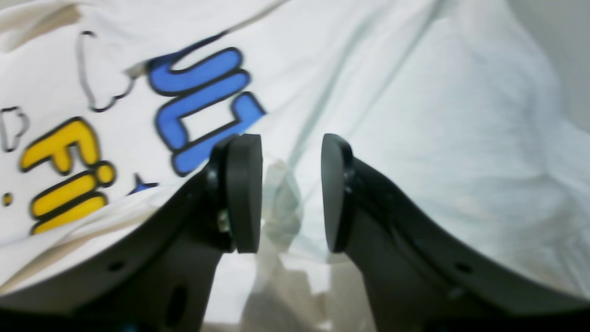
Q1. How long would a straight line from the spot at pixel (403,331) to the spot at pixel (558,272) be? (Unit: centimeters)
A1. 11.6 centimeters.

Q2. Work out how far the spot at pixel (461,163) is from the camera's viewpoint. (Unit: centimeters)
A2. 14.2 centimeters.

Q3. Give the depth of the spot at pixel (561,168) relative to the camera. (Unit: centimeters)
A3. 13.2 centimeters.

